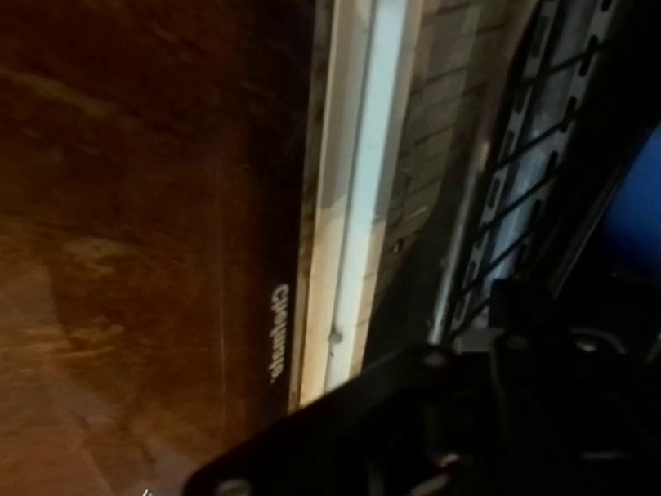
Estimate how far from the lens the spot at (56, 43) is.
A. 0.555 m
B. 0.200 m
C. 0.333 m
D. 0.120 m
D
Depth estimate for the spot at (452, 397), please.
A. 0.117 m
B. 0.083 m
A
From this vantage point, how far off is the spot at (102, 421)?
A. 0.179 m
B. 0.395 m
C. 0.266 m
A
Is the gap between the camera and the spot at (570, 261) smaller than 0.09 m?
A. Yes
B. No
B
